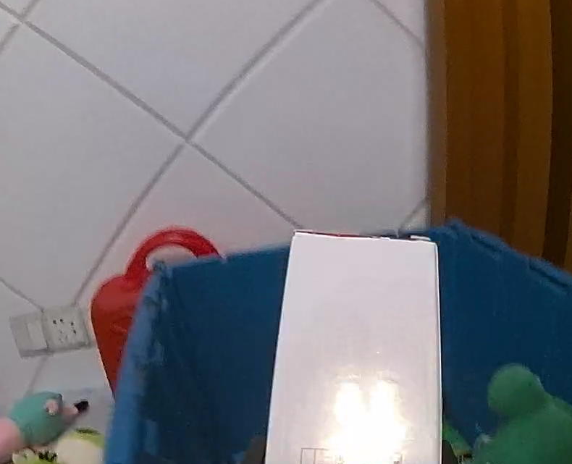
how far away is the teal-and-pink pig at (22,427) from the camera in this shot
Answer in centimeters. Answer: 57.9cm
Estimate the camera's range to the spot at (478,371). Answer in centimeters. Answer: 49.3cm
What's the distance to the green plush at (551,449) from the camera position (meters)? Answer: 0.196m
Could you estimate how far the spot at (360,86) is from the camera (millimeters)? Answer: 775mm
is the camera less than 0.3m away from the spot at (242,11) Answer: nope
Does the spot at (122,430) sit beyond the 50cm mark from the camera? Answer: nope
